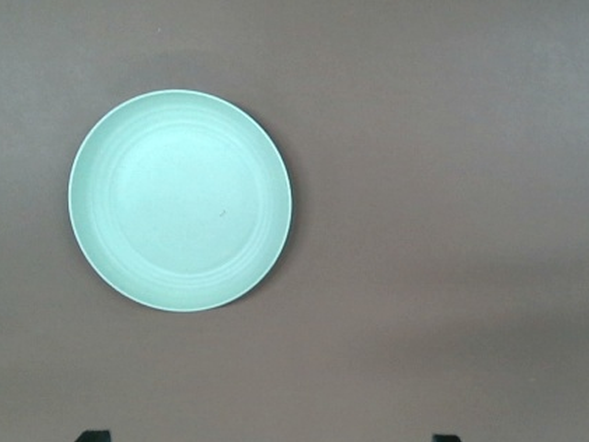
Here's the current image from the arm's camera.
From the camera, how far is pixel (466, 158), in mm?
About 579 mm from the camera.
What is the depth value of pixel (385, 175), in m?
0.582 m from the camera.
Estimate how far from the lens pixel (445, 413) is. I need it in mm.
I'd say 611 mm.
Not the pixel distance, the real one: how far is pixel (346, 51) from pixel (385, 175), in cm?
Estimated: 13.5 cm.
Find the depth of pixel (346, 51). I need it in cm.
56.7 cm or so.
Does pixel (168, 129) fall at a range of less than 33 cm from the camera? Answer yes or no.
no
